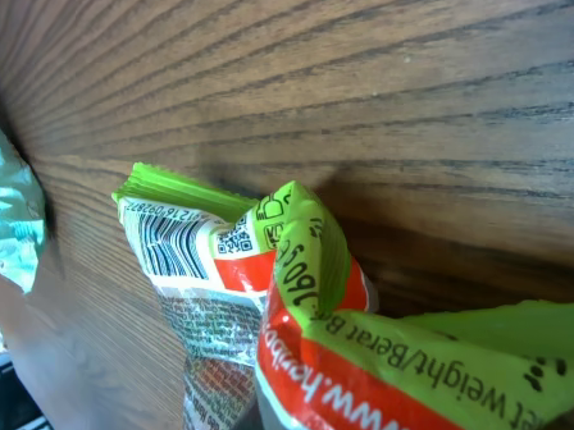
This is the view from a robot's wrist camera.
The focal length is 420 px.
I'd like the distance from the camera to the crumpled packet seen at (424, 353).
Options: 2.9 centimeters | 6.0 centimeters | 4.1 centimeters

6.0 centimeters

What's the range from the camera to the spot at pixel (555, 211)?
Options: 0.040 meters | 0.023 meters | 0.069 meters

0.069 meters

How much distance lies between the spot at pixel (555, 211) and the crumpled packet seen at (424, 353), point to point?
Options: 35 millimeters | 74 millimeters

35 millimeters

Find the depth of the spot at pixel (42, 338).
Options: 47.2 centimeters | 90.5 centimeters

47.2 centimeters

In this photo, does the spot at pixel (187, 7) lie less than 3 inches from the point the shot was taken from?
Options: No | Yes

No

